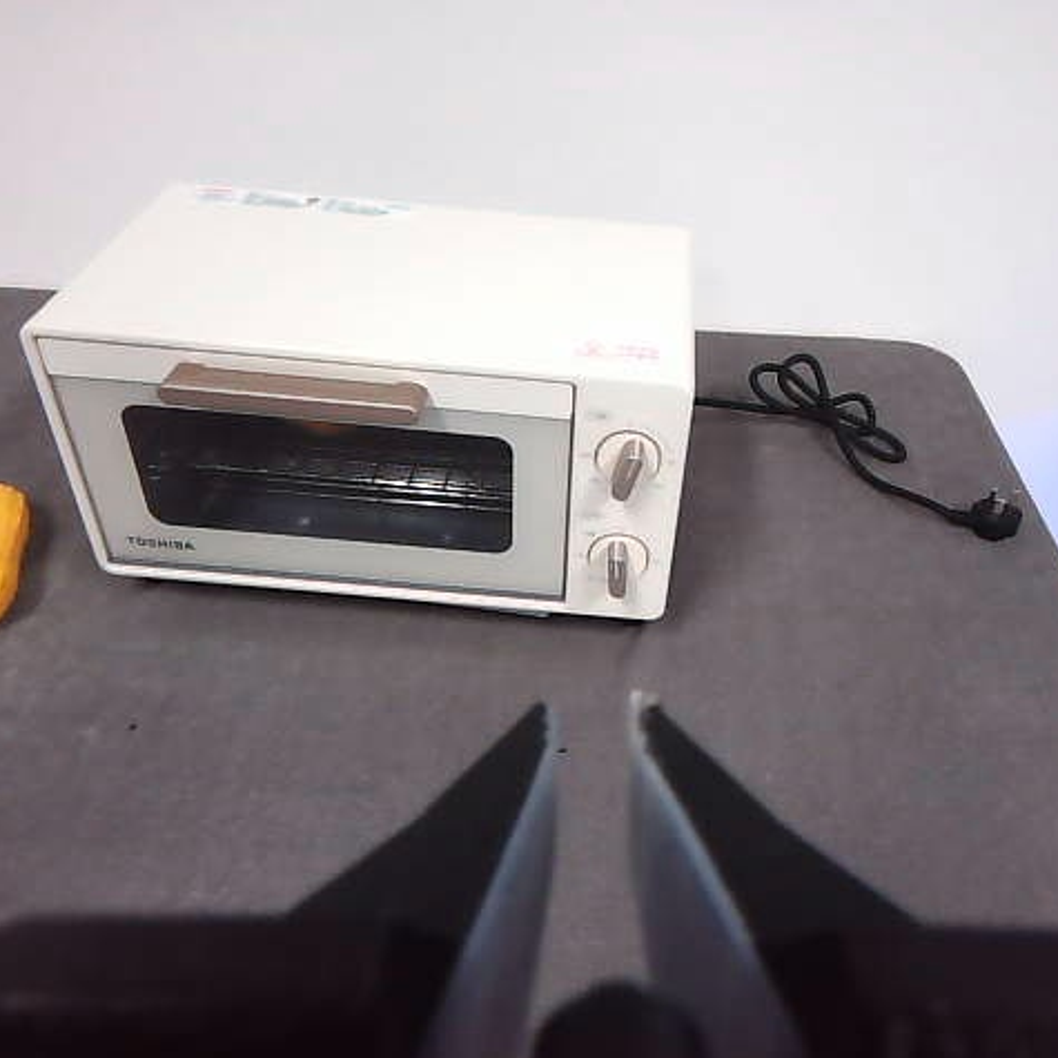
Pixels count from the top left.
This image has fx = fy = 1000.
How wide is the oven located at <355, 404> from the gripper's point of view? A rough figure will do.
36 centimeters
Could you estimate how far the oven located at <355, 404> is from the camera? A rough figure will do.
53 centimeters
